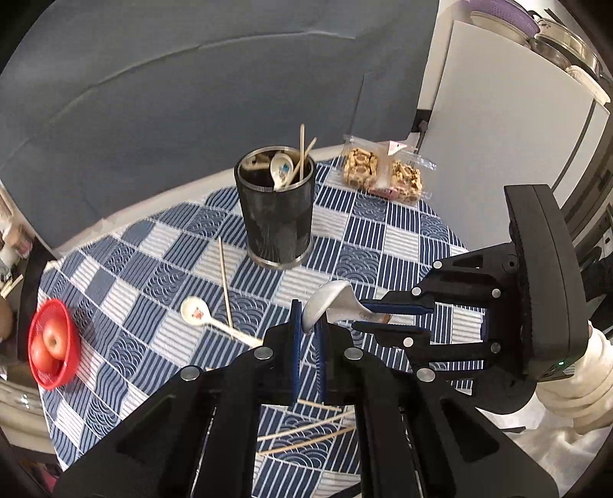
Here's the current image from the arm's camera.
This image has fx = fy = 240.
the blue-white checked cloth at pixel 134,268 to point 249,204 dist: 28.4 centimeters
the dark metal utensil cup at pixel 276,215 to point 266,318 dist: 15.1 centimeters
point 227,281 to point 173,284 dist: 9.8 centimeters
